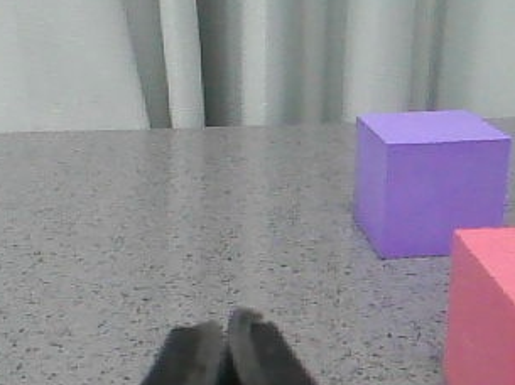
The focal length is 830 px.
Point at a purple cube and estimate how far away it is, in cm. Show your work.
Location: (431, 181)
Endpoints: (357, 184), (507, 184)
Apparent span = 507 − 357 = 150 px
Real span ≈ 7.7 cm
Depth = focal length × real span / apparent span = 830 × 7.7 / 150 = 42.6 cm
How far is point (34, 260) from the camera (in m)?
0.418
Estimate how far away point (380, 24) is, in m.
0.653
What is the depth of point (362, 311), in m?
0.359
